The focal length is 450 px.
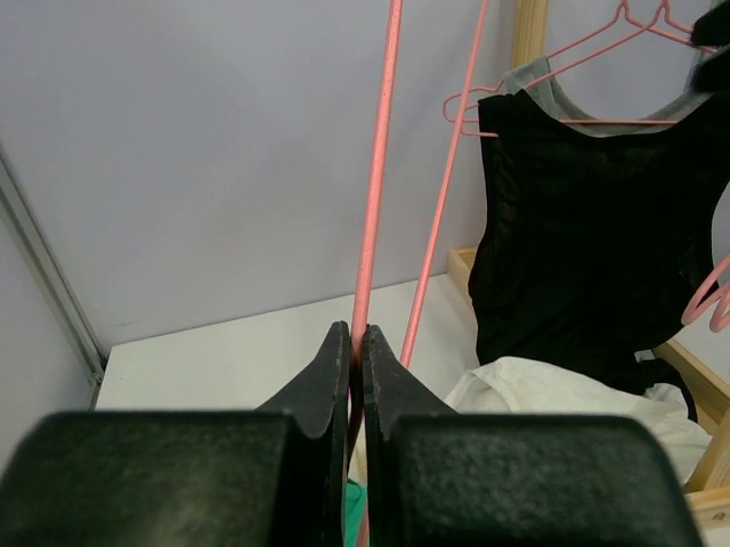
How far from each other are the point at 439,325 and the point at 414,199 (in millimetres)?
234

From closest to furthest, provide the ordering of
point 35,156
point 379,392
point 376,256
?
point 379,392
point 35,156
point 376,256

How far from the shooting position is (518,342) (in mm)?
596

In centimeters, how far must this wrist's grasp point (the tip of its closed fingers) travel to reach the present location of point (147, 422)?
11.7

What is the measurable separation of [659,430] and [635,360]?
8.3 cm

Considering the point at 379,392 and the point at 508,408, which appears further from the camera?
the point at 508,408

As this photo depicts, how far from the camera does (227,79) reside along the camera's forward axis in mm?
626

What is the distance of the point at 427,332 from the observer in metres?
0.774

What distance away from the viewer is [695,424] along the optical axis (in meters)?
0.523

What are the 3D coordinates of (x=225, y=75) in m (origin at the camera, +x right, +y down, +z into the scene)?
(-0.200, -0.286, 0.623)

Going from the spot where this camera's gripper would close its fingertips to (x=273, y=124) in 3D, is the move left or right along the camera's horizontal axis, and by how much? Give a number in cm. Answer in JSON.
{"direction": "left", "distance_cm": 14.1}

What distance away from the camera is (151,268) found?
0.736 m

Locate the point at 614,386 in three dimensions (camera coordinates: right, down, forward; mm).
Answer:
(286, 126, 510)

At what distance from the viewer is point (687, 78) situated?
86.6 centimetres

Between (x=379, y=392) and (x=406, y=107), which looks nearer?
(x=379, y=392)

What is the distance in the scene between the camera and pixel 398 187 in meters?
0.797

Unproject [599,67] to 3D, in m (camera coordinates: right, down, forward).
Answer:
(0.422, -0.381, 0.797)

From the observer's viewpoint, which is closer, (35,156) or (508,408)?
(508,408)

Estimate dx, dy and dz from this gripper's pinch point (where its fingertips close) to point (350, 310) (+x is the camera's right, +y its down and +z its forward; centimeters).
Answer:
(-2.8, 4.3, 69.2)

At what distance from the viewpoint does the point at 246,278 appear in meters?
0.800

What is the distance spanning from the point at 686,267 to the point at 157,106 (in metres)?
0.714

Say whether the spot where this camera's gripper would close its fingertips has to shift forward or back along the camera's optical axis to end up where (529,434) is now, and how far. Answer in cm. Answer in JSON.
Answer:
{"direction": "back", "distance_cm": 11.6}

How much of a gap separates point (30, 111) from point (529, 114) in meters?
0.633

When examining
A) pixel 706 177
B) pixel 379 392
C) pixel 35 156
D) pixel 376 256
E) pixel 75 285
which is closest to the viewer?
pixel 379 392

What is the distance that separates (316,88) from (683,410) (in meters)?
0.666

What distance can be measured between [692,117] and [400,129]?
0.410m

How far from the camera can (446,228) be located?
87.5 cm
